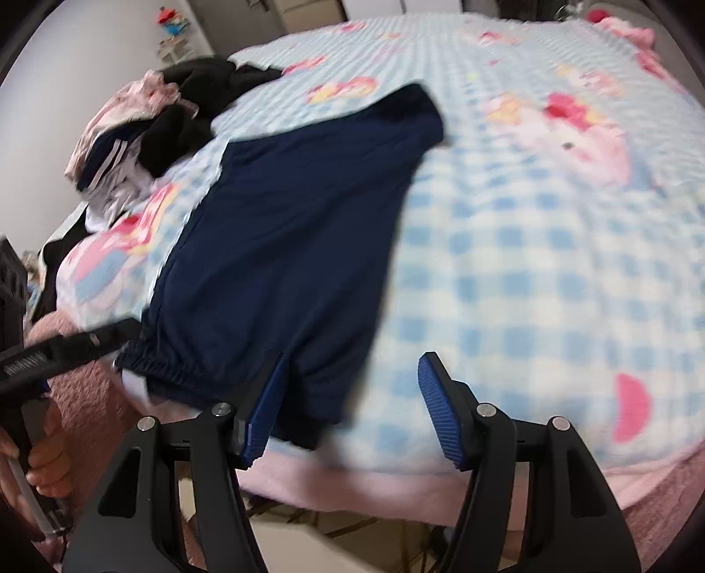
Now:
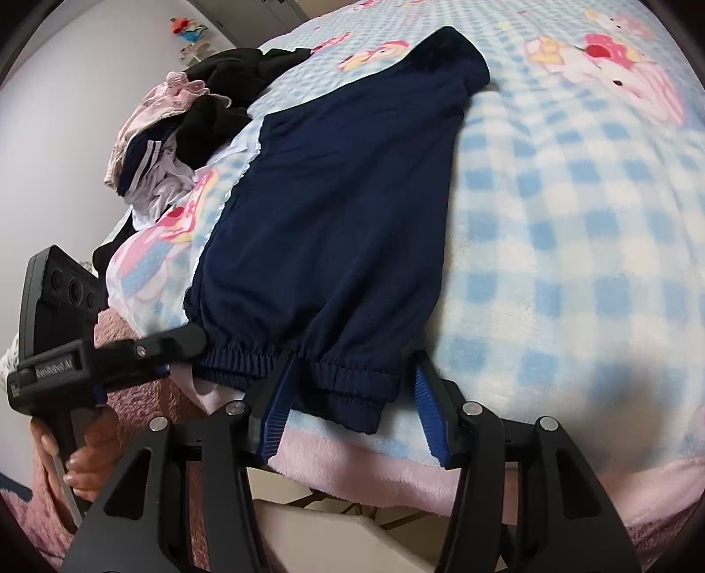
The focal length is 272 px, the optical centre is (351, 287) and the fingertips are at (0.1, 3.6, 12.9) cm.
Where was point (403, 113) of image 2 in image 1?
[361, 163]
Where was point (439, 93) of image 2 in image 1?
[396, 147]
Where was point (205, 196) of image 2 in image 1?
[163, 211]
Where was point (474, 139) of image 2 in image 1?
[420, 196]
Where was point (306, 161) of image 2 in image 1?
[265, 195]
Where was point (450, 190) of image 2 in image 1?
[392, 242]
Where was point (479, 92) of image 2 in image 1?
[432, 148]
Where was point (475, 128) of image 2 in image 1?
[423, 184]
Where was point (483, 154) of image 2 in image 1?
[425, 211]
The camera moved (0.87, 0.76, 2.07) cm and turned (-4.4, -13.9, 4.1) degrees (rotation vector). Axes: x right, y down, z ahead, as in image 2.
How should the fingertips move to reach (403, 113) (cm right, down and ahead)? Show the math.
In image 1: (361, 163)
Lens distortion: too large to triangulate
Depth ≈ 15.4 cm
Right of the camera ≈ 3.6 cm
Down from the camera ≈ -11.8 cm
Offset = (right, down, depth) - fingertips = (3.6, -11.8, 15.4) - (0.1, 3.6, 12.9) = (3.5, -15.4, 2.5) cm
If I closed now, would that point be between the fingertips? no
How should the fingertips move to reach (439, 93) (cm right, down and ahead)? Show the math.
In image 1: (396, 147)
Lens distortion: too large to triangulate
Depth ≈ 14.8 cm
Right of the camera ≈ 6.3 cm
Down from the camera ≈ -13.7 cm
Offset = (right, down, depth) - fingertips = (6.3, -13.7, 14.8) - (0.1, 3.6, 12.9) = (6.2, -17.3, 1.9) cm
If I closed now, would that point be between the fingertips? no
